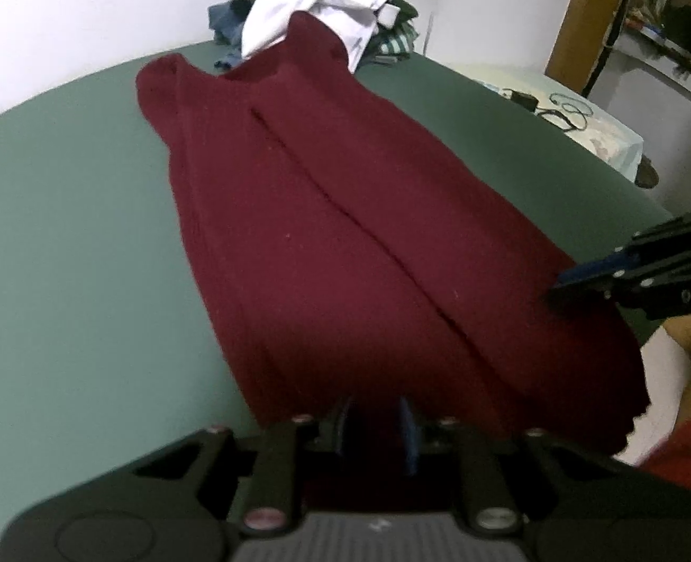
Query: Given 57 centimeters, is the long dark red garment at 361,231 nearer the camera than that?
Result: Yep
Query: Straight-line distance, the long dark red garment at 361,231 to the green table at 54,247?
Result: About 22.6 centimeters
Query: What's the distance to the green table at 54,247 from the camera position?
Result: About 23.0 centimeters
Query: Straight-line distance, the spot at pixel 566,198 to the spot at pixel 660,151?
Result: About 259.8 centimeters
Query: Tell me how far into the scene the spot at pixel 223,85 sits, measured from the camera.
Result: About 36.7 centimeters
